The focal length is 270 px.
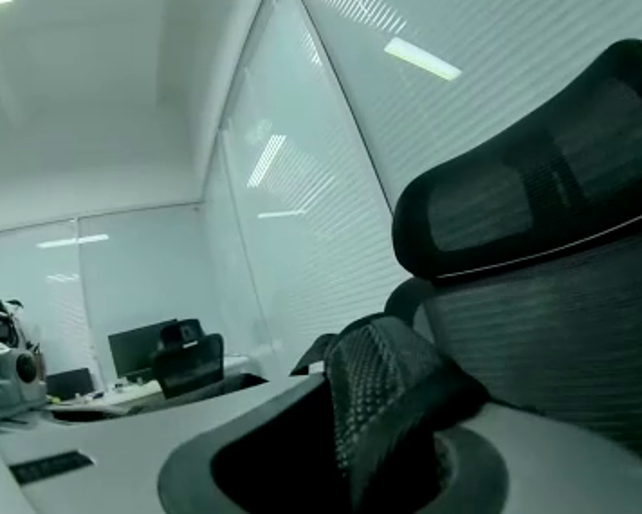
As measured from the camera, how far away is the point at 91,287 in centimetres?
220.9

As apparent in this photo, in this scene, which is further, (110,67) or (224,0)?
(110,67)

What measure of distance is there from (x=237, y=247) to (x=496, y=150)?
5.576ft

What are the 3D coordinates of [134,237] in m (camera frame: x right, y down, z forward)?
(-1.885, -0.178, 2.469)

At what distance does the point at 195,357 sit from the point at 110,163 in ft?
7.86

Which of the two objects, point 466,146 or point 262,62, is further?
point 262,62

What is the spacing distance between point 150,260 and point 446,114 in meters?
2.82

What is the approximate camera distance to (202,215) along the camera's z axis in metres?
2.77

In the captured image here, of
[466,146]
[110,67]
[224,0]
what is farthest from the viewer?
[110,67]

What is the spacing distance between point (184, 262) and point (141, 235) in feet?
1.75

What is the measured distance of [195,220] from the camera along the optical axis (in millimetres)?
2745

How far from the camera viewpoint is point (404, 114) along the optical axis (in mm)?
538

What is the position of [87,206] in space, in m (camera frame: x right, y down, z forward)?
(-2.432, -0.486, 2.333)

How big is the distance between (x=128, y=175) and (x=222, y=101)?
5.695 ft

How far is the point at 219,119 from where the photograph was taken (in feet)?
5.64

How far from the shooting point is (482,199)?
28.5 centimetres

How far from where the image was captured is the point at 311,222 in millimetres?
946

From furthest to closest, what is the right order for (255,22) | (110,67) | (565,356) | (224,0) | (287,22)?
(110,67)
(224,0)
(255,22)
(287,22)
(565,356)

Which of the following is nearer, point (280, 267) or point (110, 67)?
point (280, 267)

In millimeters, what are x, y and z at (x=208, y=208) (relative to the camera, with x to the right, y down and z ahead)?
(-1077, -454, 2479)

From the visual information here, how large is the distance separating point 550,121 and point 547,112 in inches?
0.70

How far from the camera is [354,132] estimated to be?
67.5 centimetres

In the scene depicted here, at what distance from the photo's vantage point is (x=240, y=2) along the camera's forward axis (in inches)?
47.62
